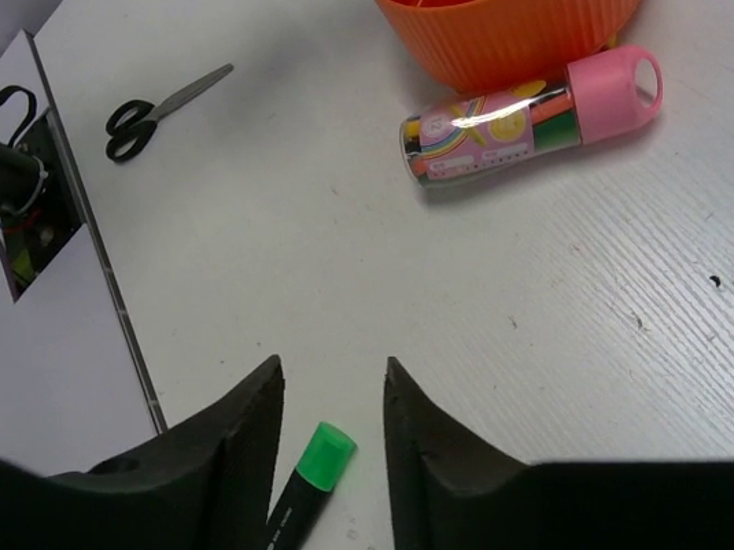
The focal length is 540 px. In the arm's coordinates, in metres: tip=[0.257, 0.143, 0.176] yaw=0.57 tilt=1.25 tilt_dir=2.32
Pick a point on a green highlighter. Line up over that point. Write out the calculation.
Green highlighter: pixel (323, 462)
Where the gripper would land: (491, 426)
Error right in the image ≈ -0.097 m
Error up in the image ≈ -0.018 m
Image right, in the arm's axes = (cos(yaw), sin(yaw)) = (cos(0.57), sin(0.57)) = (0.842, 0.540)
Image up, in the arm's axes = (-sin(yaw), cos(yaw)) = (-0.540, 0.842)
Move = error right × image right + error up × image up = -0.097 × (0.842, 0.540) + (-0.018) × (-0.540, 0.842) = (-0.072, -0.068) m
Goal = tip + move = (0.257, 0.143) + (-0.072, -0.068) = (0.185, 0.075) m
Distance to move = √((-0.072)² + (-0.068)²) = 0.099 m
Lined up already (within 0.02 m)? 0.099 ≥ 0.02, so no
